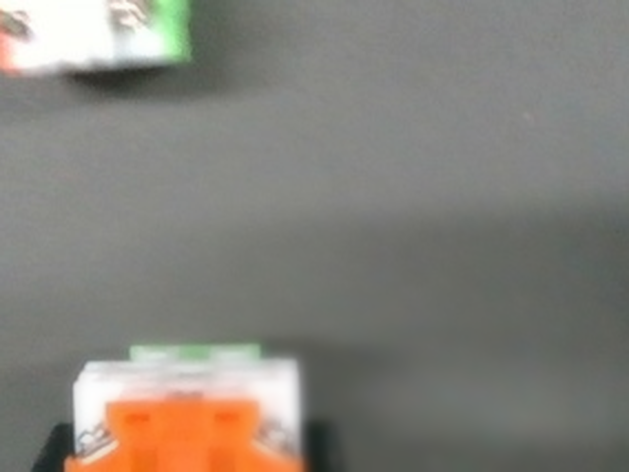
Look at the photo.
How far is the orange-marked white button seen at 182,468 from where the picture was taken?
135mm
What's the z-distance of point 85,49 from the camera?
135mm
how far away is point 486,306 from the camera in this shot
179mm
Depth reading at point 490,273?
178mm
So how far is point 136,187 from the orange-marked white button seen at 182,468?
61mm
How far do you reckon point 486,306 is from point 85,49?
95mm
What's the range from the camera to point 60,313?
176mm
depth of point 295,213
174mm
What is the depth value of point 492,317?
180mm
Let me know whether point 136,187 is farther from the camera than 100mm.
Yes
